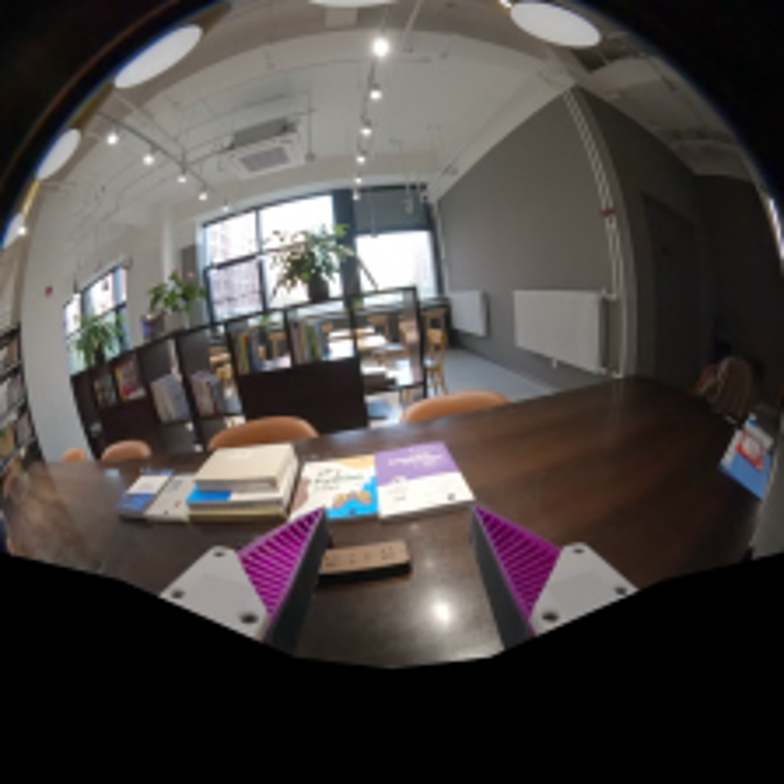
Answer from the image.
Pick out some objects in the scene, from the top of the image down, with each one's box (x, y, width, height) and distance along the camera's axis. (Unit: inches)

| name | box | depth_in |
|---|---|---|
| green potted plant | [270, 224, 84, 77] | 65.7 |
| green potted plant | [150, 270, 56, 59] | 68.7 |
| black bookshelf | [70, 287, 357, 171] | 67.4 |
| white radiator | [514, 290, 92, 84] | 102.4 |
| white radiator | [448, 290, 38, 46] | 202.0 |
| orange chair | [402, 392, 106, 32] | 42.6 |
| orange chair | [210, 416, 108, 36] | 41.4 |
| purple and white book | [374, 441, 102, 77] | 26.5 |
| thick beige book | [196, 444, 102, 50] | 25.6 |
| blue and white book | [186, 462, 112, 49] | 23.3 |
| brown power strip | [318, 539, 92, 45] | 17.3 |

